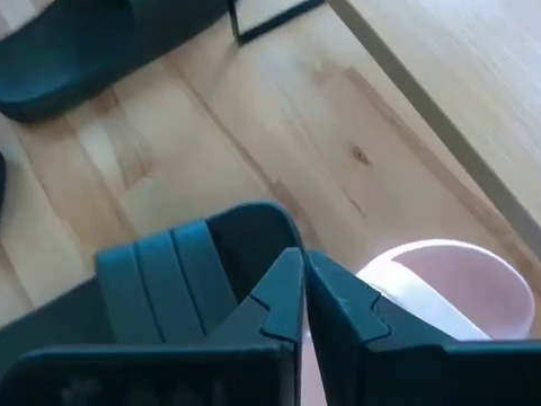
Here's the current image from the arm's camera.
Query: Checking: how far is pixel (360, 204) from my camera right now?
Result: ~10.9 inches
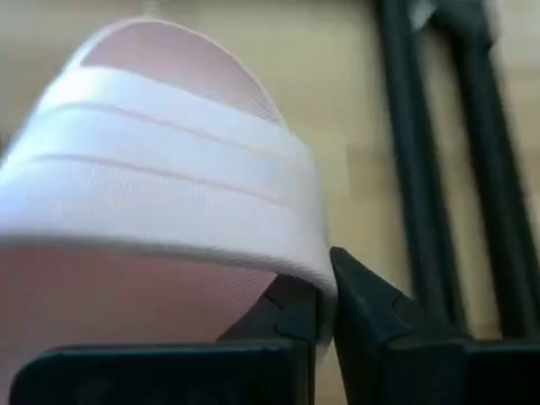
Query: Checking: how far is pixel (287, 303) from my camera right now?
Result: ~2.8 inches
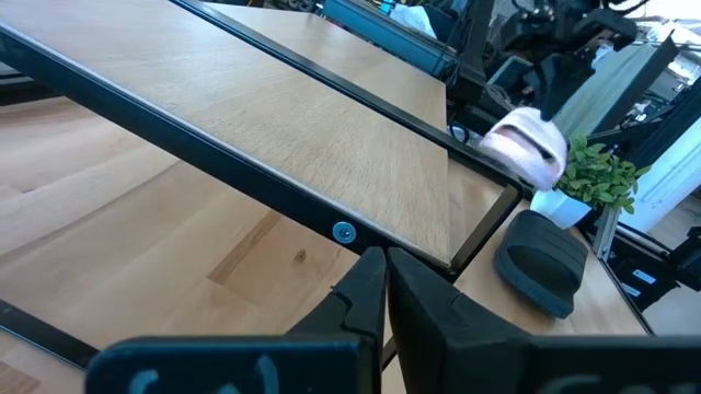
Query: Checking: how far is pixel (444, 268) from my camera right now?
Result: ~4.7 inches
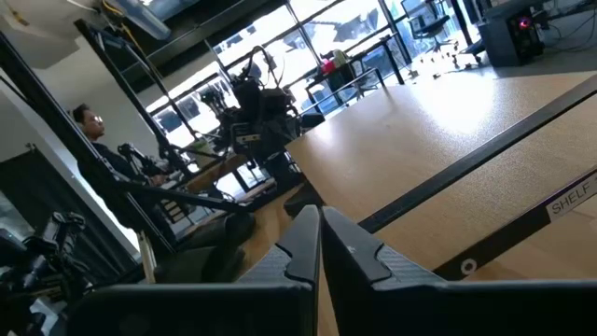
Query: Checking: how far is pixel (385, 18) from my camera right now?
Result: ~169.4 inches
